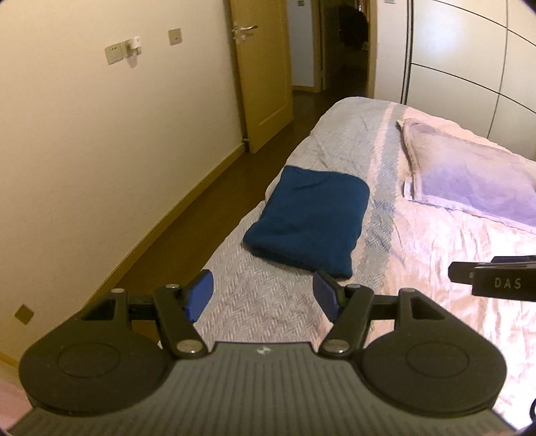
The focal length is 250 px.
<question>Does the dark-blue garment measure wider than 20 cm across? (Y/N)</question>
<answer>Y</answer>
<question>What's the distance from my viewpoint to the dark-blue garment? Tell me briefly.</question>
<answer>55.5 cm, roughly.</answer>
